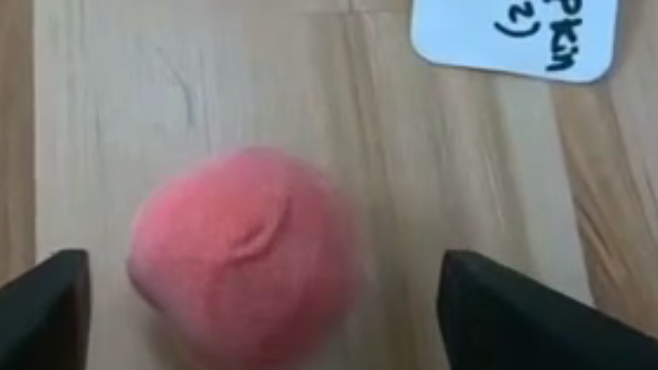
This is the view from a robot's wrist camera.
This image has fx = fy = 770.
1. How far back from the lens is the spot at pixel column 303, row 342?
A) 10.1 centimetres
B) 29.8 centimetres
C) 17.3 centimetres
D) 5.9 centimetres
A
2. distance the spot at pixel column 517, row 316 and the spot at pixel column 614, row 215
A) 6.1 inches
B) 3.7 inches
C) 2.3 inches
C
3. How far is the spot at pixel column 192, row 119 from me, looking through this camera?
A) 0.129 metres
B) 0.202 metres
A
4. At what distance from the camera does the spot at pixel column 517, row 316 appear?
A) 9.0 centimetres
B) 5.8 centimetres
A
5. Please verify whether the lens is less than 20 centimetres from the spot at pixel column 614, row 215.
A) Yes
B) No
A
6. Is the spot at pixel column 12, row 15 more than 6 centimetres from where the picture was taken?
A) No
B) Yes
B
